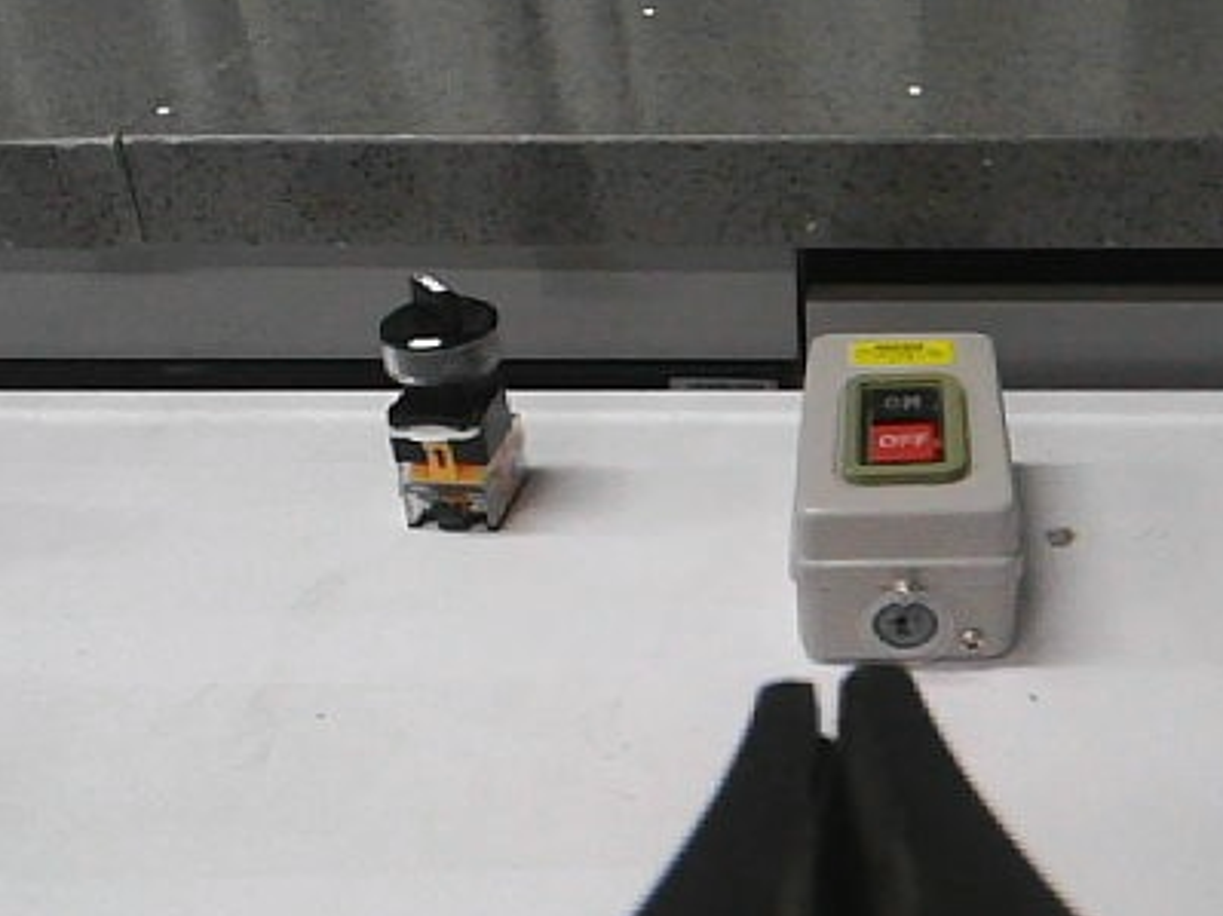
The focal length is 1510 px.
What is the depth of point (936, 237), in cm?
49.3
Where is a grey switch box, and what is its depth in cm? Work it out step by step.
Pixel: (905, 494)
Endpoints: (795, 497), (1019, 497)
Size in the image = 1019 - 795 = 224 px
Real size ≈ 5.6 cm
Distance from the camera = focal length · real size / size in the image = 1510 · 5.6 / 224 = 37.8 cm
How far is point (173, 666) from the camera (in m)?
0.408
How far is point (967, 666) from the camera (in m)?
0.396
